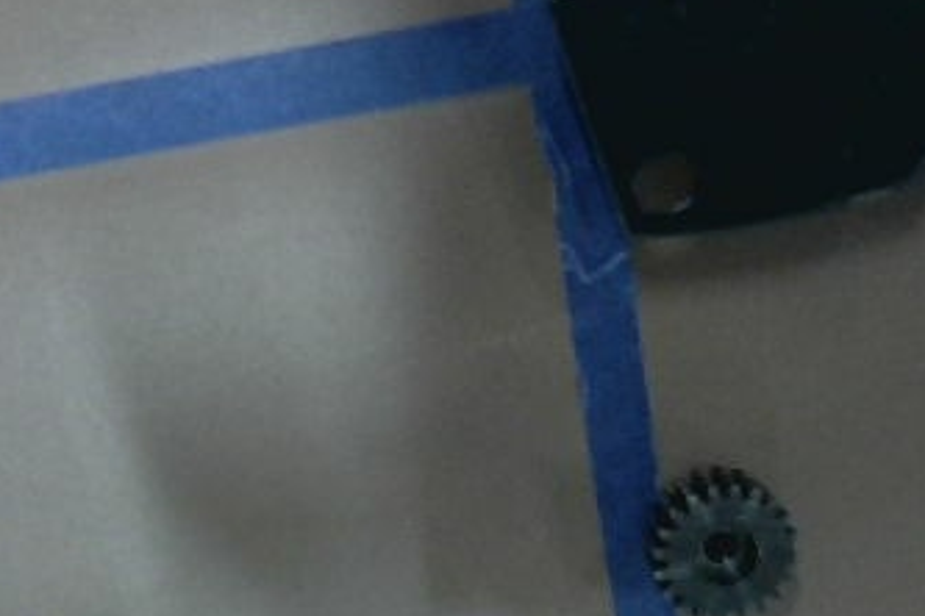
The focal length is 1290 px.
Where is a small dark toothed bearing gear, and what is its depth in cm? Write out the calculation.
Location: (720, 536)
Edge pixels: (651, 545), (793, 545)
Size in pixels = 793 − 651 = 142 px
Actual size ≈ 2.0 cm
Depth = focal length × actual size / size in pixels = 1290 × 2.0 / 142 = 18.2 cm
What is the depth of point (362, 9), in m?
0.174
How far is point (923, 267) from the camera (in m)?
0.188
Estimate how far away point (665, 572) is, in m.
0.189
